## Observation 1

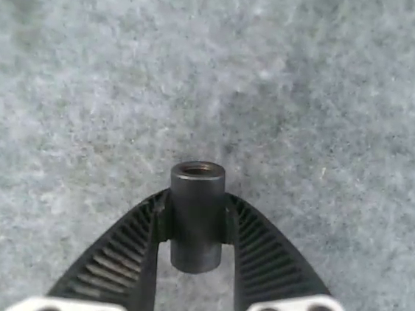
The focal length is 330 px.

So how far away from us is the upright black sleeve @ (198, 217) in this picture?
Approximately 11.2cm.
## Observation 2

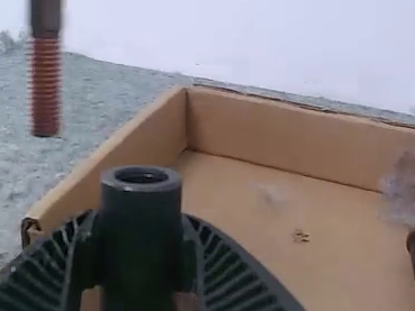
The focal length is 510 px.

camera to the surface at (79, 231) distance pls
Depth: 11.3cm.
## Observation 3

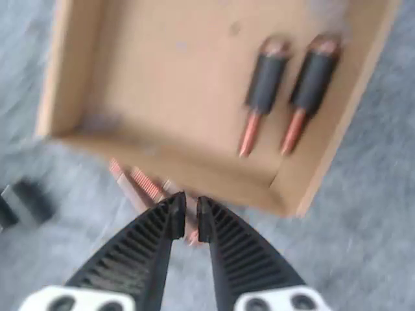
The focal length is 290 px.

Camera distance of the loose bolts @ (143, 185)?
Close to 20.8cm.
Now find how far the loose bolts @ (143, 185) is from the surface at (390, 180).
That's roughly 17.4cm.
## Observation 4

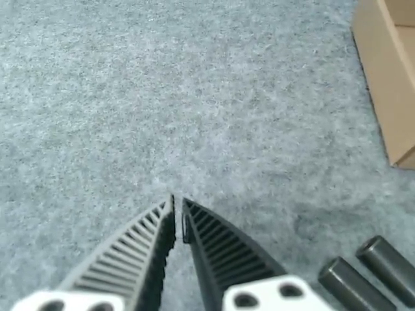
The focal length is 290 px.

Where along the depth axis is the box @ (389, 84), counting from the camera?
Depth: 19.9cm.
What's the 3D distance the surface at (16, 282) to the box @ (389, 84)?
The distance is about 26.5cm.
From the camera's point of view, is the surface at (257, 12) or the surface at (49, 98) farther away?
The surface at (257, 12), by depth.
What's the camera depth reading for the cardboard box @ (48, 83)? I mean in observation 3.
Looks like 15.1cm.
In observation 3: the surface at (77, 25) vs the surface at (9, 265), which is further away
The surface at (9, 265) is the farther one.
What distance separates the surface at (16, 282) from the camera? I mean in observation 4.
It's 16.8cm away.
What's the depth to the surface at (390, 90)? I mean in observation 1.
12.9cm or so.
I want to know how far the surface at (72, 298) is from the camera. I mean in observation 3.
Depth: 7.3cm.
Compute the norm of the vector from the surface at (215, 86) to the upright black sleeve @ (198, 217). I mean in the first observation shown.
Straight line: 4.9cm.
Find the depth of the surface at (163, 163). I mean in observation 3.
18.6cm.
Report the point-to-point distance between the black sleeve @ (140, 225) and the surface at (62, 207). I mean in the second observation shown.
My estimate is 8.6cm.
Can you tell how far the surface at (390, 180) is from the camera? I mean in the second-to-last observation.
20.5cm from the camera.
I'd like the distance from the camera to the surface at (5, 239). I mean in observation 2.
It's roughly 23.4cm from the lens.
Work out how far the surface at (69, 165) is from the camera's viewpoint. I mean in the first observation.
Somewhere near 12.8cm.
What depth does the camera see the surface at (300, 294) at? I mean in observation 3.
The surface at (300, 294) sits about 7.6cm away.
